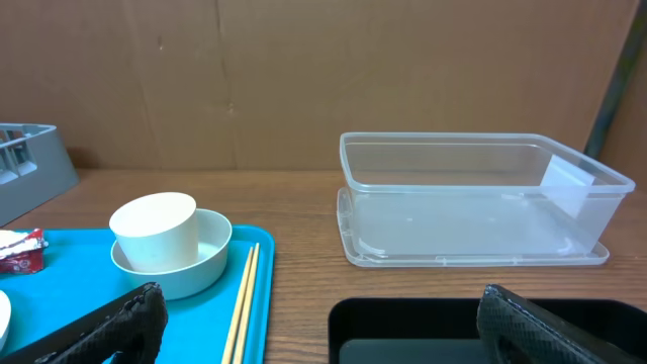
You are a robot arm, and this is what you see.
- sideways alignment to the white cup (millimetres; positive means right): -162
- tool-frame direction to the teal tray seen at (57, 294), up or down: down
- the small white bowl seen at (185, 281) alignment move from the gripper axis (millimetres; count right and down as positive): (-134, 152)
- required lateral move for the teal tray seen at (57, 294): left
